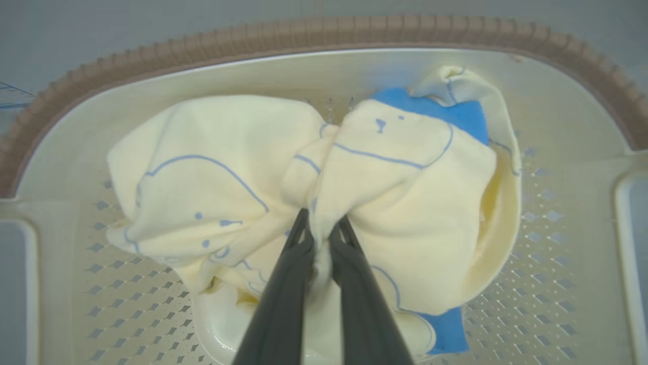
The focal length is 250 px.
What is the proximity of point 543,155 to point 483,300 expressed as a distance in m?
0.10

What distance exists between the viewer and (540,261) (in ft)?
0.42

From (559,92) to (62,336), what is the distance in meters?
0.26

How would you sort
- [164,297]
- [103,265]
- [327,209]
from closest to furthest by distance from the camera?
[327,209]
[103,265]
[164,297]

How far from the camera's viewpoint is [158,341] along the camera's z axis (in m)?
0.16

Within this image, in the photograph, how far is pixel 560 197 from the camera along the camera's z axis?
11.7 centimetres

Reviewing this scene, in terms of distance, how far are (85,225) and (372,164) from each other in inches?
5.92

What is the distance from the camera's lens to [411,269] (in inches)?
4.18

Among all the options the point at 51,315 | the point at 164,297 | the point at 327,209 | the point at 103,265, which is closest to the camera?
the point at 327,209

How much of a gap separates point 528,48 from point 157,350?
0.26 metres

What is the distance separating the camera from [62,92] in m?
0.10

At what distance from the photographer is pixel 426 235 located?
0.10 meters

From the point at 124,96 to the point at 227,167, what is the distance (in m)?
0.06

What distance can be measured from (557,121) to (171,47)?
17.0cm

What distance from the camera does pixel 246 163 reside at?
11.1cm

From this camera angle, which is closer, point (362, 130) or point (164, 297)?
point (362, 130)

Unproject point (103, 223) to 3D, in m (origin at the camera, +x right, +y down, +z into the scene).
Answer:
(-0.122, 0.026, 0.135)

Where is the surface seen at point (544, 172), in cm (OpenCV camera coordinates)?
(11.1, -0.2, 12.1)

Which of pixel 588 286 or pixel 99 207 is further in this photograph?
pixel 99 207

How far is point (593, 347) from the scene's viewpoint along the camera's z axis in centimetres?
10.1

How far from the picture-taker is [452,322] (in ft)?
0.44

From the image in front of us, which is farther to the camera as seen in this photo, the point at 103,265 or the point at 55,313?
the point at 103,265

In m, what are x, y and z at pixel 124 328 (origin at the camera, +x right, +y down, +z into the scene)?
(-0.120, 0.093, 0.147)
